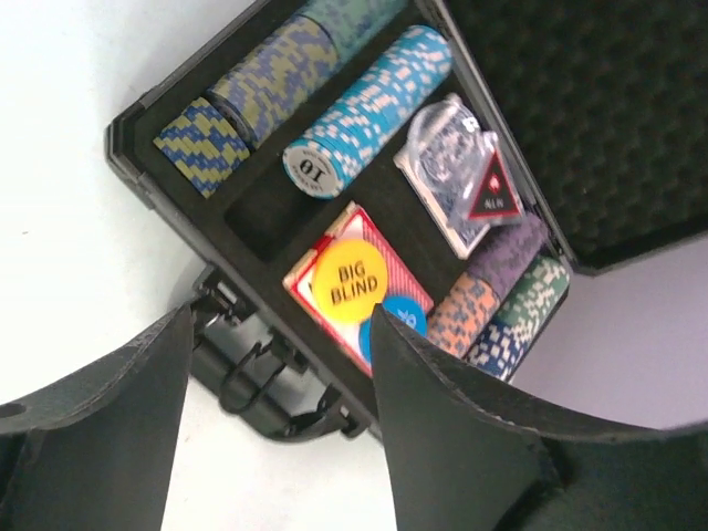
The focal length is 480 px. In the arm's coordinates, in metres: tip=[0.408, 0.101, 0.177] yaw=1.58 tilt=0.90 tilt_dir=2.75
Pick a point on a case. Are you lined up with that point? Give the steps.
Case: at (624, 194)
Going straight down, the gripper lands at: (165, 271)
Gap right in the image ≈ 0.345 m
Gap up in the image ≈ 0.055 m
Image right, in the arm's axes = (cos(yaw), sin(yaw)) = (cos(1.58), sin(1.58)) = (-0.009, 1.000)
Image up, in the arm's axes = (-sin(yaw), cos(yaw)) = (-1.000, -0.009)
Move = gap right × image right + gap up × image up = 0.345 × (-0.009, 1.000) + 0.055 × (-1.000, -0.009) = (-0.058, 0.345) m
Goal = tip + move = (0.408, 0.101) + (-0.058, 0.345) = (0.350, 0.446) m
Length of the move = √((-0.058)² + 0.345²) = 0.350 m
Lined up (within 0.02 m)? 0.350 ≥ 0.02, so no
